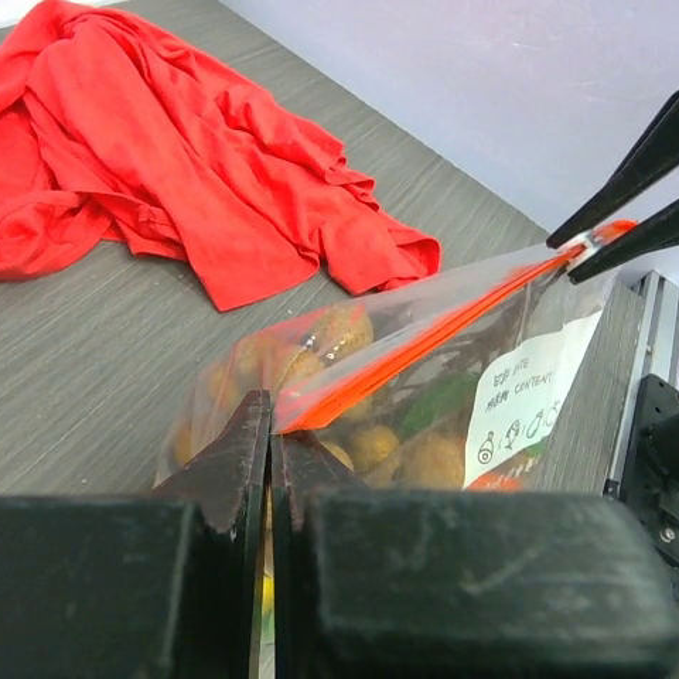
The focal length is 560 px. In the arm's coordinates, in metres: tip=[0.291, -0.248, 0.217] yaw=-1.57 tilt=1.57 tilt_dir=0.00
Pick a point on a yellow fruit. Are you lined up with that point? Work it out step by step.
Yellow fruit: at (376, 442)
Where the gripper would land if it went straight down: (160, 598)
Offset right in the picture: about 0.052 m
Offset up in the picture: about 0.016 m
Picture right, in the arm's axes = (cos(yaw), sin(yaw)) = (cos(-1.57), sin(-1.57)) = (0.001, -1.000)
Picture up, in the arm's axes = (-sin(yaw), cos(yaw)) = (1.000, 0.001)
Move = offset right * picture right + offset up * picture up = 0.052 * (0.001, -1.000) + 0.016 * (1.000, 0.001) = (0.016, -0.052) m
Goal = tip + move = (0.291, -0.248) + (0.016, -0.052) = (0.307, -0.300) m
Length of the move = sqrt(0.016^2 + (-0.052)^2) = 0.054 m
Lined up (within 0.02 m)? 0.054 >= 0.02, so no
